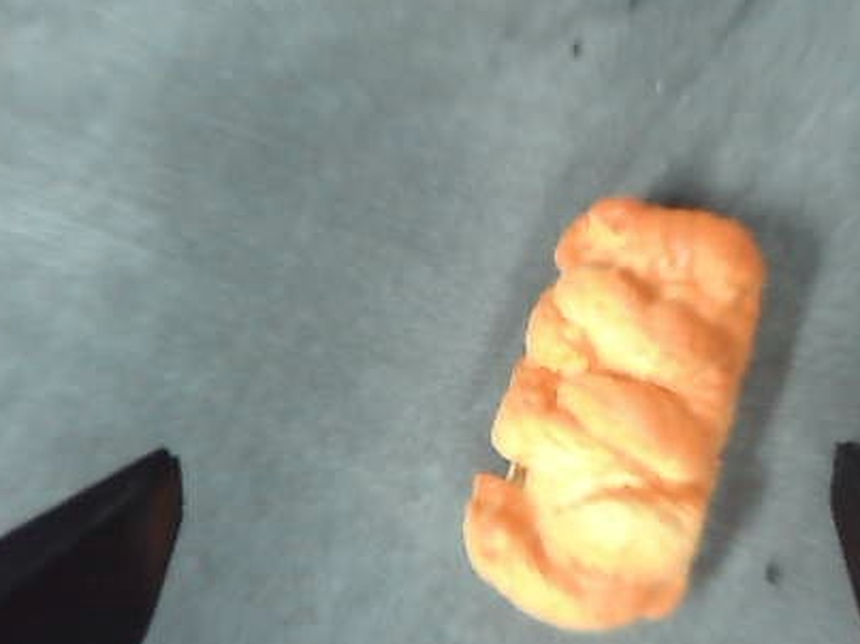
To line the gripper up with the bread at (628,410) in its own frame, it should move 3 cm right and 5 cm down.
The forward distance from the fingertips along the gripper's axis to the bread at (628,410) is 9 cm.
